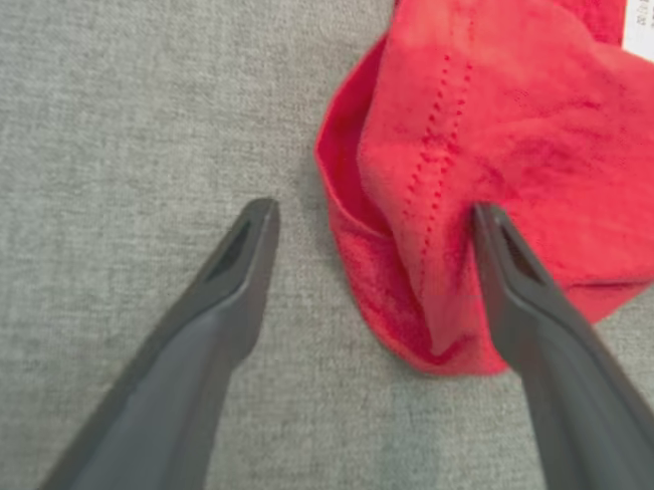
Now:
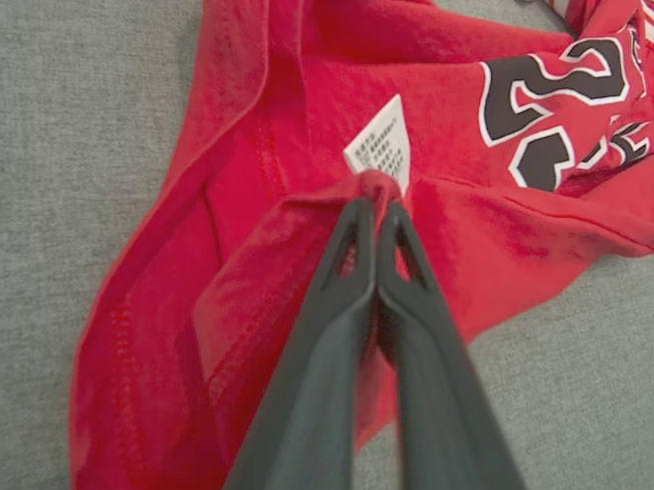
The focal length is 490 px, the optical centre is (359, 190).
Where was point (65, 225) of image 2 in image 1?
[295, 62]
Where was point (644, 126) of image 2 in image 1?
out of view
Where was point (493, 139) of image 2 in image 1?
out of view
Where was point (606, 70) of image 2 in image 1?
out of view
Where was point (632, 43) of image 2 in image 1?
out of view
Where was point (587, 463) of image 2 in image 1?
out of view
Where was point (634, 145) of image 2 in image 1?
out of view
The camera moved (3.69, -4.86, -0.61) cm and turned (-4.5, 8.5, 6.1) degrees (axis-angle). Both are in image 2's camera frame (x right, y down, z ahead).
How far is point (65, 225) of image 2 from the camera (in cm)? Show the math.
Same point in image 1: (295, 62)
Lens distortion: small
Corrected for the turn = (295, 62) rotated by (4.5, -8.5, -6.1) degrees = (200, 27)
Shift in y = 27 − 225 = -198 px
Pixels from centre = 27 − 190 = -163 px
Depth = (focal length × move down − pixels from centre × move ahead) / shift = (490 × (-4.86) − (-163) × (-0.61)) / (-198) = (-2381.4 − 99.43) / (-198) = -2480.83 / (-198) = 12.5 cm
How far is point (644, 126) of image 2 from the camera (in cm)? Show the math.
Same point in image 1: out of view, so can't triangulate
Depth by eye ≈ 22.1 cm
